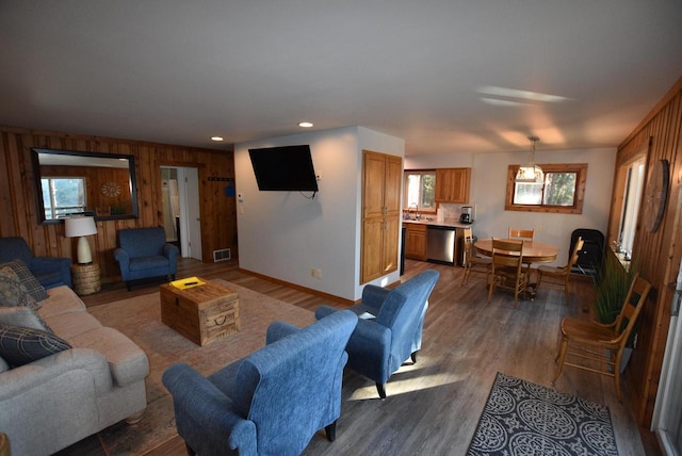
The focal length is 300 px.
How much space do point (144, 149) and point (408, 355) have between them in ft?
18.2

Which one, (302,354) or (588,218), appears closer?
(302,354)

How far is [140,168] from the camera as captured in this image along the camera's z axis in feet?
17.8

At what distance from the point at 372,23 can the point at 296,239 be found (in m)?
3.62

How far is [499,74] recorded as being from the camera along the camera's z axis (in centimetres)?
205

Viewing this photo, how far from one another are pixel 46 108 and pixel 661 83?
212 inches

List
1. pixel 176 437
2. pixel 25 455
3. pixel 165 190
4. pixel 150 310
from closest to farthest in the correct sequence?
pixel 25 455, pixel 176 437, pixel 150 310, pixel 165 190

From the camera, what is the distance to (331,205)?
426 cm

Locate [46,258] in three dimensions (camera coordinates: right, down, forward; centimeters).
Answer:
(-402, 41, 414)

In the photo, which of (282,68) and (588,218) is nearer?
(282,68)

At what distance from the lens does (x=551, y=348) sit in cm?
308

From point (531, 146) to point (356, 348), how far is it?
4.99 metres

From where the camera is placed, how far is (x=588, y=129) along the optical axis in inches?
147

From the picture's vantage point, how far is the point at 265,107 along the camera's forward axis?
117 inches

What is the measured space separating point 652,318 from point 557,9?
2215 mm

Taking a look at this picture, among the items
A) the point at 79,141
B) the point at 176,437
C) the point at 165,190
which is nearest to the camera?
the point at 176,437

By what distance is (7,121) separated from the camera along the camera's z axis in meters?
3.82

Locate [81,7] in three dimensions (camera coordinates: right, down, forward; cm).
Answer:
(-115, -98, 135)

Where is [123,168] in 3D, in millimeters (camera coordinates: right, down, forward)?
(-3733, -1013, 5207)

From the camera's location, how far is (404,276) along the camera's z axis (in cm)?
559

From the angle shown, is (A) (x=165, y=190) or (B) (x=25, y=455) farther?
(A) (x=165, y=190)

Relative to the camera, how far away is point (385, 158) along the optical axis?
14.5ft

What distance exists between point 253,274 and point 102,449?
3.73 metres
